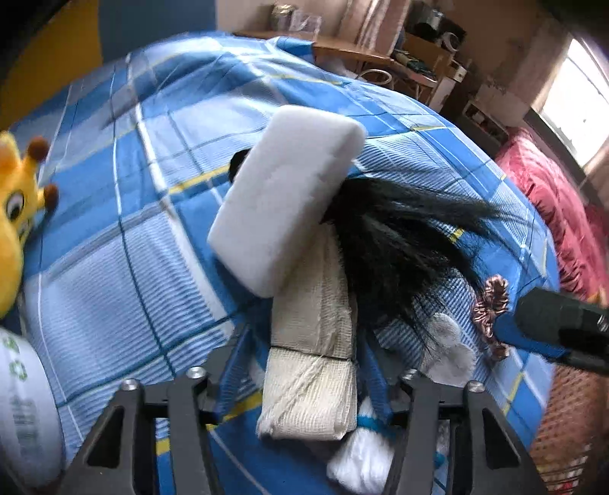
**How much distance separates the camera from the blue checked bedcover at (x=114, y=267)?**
0.121 meters.

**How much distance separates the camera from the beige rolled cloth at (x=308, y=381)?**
0.084 meters.

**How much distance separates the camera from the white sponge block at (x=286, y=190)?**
0.103 meters.

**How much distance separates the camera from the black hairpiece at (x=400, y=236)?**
0.092 meters.

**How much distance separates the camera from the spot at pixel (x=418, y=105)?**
0.381 meters.

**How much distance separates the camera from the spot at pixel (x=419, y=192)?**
0.088 meters.

